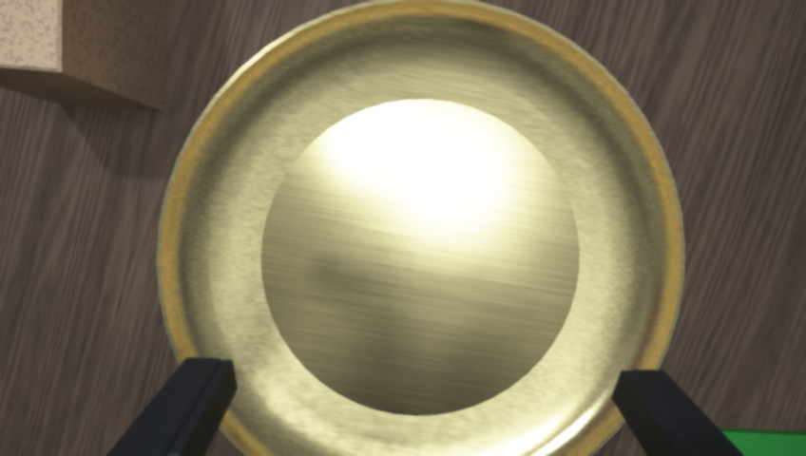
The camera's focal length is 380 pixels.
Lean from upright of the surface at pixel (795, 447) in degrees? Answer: 90 degrees
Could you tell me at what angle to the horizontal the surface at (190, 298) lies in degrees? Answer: 40 degrees
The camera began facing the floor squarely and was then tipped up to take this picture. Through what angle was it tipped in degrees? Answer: 5 degrees
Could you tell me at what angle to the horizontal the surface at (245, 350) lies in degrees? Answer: 20 degrees
